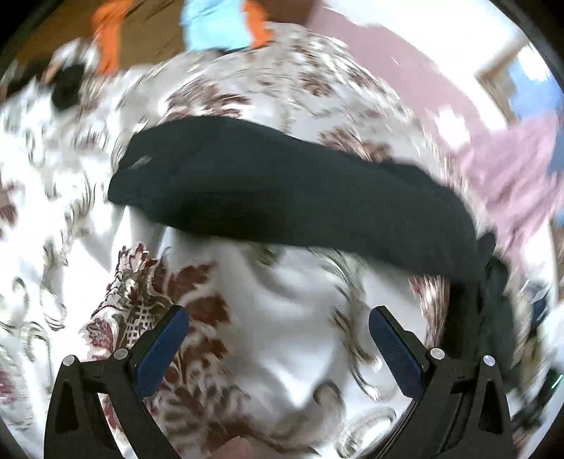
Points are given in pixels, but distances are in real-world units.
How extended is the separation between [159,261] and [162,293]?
28 mm

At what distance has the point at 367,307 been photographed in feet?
0.42

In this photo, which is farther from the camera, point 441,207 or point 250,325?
point 441,207

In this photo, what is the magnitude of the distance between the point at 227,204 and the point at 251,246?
0.117 ft

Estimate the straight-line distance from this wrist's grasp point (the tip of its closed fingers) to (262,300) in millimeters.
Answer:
14

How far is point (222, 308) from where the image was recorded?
5.42 inches

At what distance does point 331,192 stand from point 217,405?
170mm

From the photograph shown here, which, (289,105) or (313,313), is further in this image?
(289,105)

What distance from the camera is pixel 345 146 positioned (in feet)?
0.95

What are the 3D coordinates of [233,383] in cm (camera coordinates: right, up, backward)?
(-2.8, -8.8, -11.5)

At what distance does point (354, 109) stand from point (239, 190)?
459 millimetres

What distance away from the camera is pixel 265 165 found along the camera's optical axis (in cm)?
15.5

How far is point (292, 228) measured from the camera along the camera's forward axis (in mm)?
154

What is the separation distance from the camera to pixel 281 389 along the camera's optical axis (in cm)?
10.9

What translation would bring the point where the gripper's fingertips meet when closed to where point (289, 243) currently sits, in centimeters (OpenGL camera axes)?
(0.8, 3.5, -2.9)

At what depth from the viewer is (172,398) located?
0.345ft

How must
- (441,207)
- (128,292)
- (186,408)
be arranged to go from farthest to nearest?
(441,207) > (128,292) > (186,408)

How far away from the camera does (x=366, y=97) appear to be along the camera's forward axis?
22.84 inches

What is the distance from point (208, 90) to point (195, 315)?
0.31 m

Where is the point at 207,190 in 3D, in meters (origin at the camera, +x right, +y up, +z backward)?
(-0.053, 0.040, -0.153)

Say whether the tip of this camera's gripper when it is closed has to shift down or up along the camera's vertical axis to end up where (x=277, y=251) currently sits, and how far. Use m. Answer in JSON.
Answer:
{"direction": "up", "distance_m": 0.029}

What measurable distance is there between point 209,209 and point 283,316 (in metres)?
0.09

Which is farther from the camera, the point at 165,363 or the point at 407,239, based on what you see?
the point at 407,239

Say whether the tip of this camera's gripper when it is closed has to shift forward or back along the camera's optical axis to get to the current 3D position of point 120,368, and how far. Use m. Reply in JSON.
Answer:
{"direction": "back", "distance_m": 0.078}

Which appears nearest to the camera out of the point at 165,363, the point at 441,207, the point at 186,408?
the point at 165,363

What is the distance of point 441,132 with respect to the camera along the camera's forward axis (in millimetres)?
756

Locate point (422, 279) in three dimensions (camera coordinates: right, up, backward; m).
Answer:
(0.125, -0.031, -0.158)
